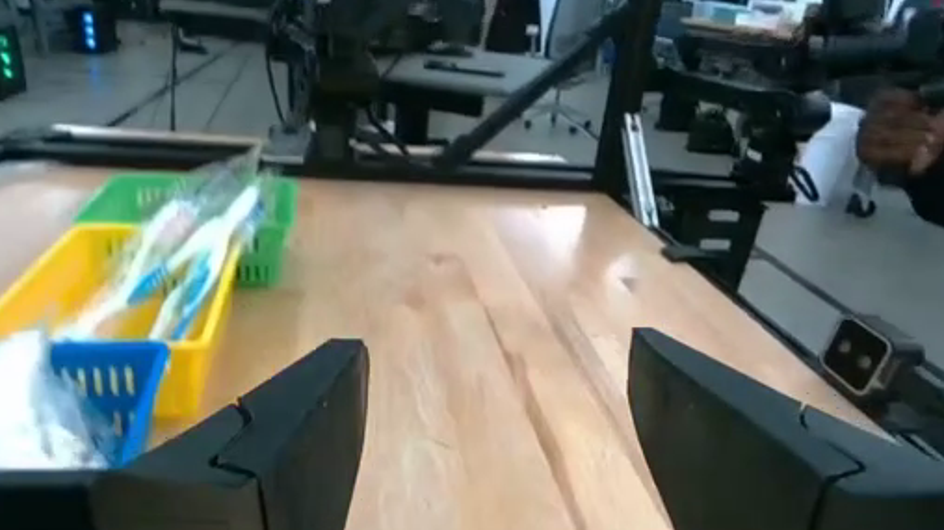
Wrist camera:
Prompt: In the left-right direction, how far is the yellow tray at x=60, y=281 from the fingers?
Response: 0.250m to the left

Prompt: How far in the gripper's pointing direction does the yellow tray lie beyond the fingertips?
Response: Roughly 0.248m

